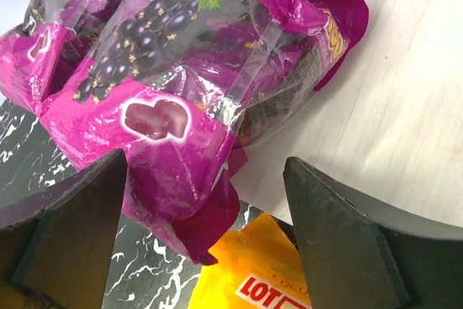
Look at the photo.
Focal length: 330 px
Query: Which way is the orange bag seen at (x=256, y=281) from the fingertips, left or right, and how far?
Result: right by 28 mm
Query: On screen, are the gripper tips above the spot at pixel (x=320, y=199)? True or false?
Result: true
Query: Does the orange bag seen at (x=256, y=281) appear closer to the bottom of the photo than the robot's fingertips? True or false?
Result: true
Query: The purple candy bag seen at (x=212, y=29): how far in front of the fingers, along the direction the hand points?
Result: 35 mm
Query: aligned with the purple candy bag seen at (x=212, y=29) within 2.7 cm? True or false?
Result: false
